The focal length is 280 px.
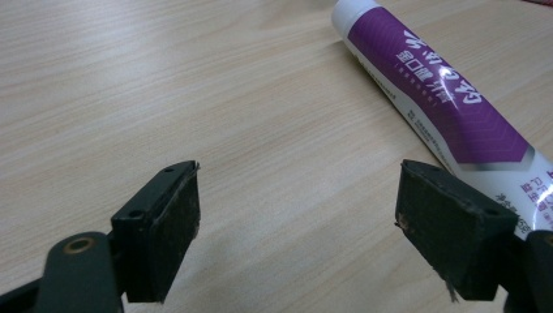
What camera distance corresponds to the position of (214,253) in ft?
0.37

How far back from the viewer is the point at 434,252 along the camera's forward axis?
0.253ft

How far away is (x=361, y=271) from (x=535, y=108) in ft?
0.53

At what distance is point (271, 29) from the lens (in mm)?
204

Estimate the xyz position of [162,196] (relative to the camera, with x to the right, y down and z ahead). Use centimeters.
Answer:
(-2.8, 1.0, 7.1)

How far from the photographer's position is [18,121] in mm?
142

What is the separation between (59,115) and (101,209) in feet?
0.21

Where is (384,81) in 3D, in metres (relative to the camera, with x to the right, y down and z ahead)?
(0.063, -0.043, 0.161)

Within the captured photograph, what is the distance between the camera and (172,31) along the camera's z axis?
0.20m

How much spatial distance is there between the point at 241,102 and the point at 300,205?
2.73 inches

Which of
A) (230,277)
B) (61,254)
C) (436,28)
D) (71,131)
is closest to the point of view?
(61,254)

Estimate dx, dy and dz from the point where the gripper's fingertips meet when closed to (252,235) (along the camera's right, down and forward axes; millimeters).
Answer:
(-20, 26, 5)

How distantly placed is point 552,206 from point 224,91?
0.16 metres

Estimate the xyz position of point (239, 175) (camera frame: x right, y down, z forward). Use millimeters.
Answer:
(-17, 9, 133)

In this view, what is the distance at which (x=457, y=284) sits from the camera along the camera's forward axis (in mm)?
69

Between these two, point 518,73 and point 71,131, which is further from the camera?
point 518,73

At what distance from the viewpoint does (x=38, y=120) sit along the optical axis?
0.14 meters

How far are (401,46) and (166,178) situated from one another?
0.442ft

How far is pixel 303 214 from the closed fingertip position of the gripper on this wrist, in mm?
23

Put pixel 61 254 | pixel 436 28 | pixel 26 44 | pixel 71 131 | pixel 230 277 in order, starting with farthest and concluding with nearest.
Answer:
pixel 436 28 → pixel 26 44 → pixel 71 131 → pixel 230 277 → pixel 61 254

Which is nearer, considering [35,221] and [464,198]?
[464,198]

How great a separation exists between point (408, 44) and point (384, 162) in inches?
2.48

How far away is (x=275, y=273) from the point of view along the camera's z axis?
10.9 cm

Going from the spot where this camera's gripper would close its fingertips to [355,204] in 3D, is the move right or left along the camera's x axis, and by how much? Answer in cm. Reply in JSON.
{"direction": "right", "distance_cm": 2.6}

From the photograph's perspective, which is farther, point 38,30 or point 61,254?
point 38,30

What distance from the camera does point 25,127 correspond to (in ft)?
0.46

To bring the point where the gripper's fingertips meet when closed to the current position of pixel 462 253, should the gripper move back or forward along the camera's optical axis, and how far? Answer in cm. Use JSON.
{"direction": "back", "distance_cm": 4.6}
